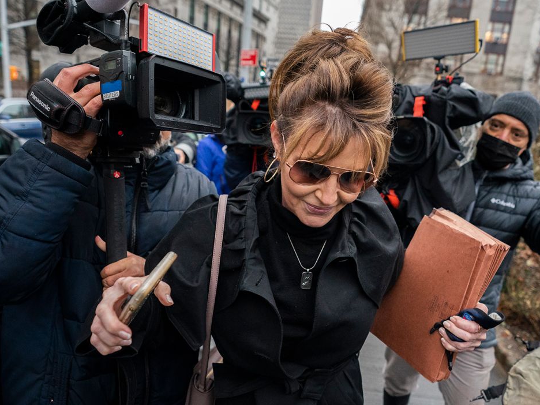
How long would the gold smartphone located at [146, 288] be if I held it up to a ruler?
4.8 inches.
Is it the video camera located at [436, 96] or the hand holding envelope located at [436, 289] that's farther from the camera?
The video camera.
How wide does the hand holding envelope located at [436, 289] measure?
8.2 inches.
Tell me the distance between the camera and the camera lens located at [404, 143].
52.9 inches.
